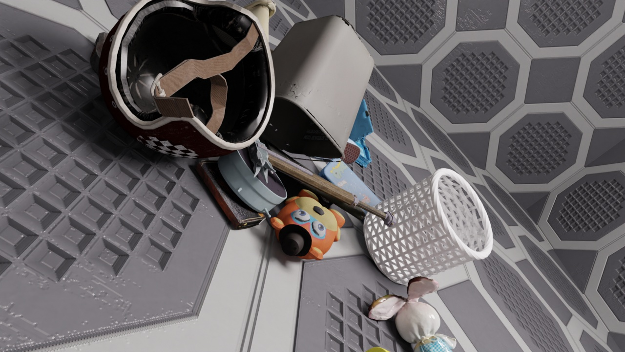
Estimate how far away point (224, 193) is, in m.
0.699
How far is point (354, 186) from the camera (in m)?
1.000
